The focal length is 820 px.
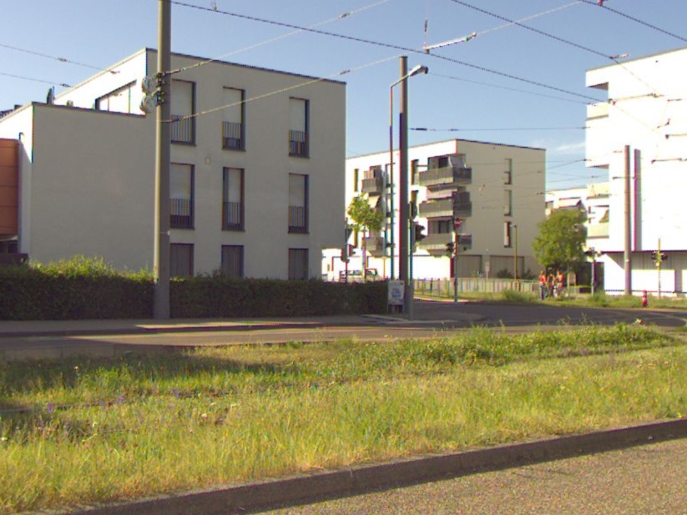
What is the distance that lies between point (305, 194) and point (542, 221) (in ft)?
137

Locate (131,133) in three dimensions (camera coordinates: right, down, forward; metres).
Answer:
(-7.35, -4.19, 27.84)

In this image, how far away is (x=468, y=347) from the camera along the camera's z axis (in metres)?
14.2

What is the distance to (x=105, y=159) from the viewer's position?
89.1ft

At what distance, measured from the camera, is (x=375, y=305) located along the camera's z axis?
31.4 m

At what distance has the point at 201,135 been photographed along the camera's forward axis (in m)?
29.9

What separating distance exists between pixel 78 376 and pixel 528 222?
78346 mm

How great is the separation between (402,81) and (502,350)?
22.3 m

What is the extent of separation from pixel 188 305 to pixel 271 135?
951cm

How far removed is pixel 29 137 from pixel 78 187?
2331 mm

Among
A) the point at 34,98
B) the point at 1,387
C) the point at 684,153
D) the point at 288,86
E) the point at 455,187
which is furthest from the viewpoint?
the point at 455,187

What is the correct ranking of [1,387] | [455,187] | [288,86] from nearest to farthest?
[1,387] < [288,86] < [455,187]

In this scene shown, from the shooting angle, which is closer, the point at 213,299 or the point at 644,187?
the point at 213,299

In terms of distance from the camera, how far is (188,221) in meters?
29.9

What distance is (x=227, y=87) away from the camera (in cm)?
3088

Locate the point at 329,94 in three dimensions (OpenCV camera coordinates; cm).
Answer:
(-68, -645, 3432)

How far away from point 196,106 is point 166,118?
1.37m

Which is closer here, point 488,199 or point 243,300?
point 243,300

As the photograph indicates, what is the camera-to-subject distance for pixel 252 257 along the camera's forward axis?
31528mm

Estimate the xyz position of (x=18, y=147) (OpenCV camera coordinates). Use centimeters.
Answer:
(-1080, -355, 2599)

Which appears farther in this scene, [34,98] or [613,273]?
[613,273]

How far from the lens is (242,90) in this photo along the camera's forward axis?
31.3 metres

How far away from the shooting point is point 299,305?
2811 centimetres
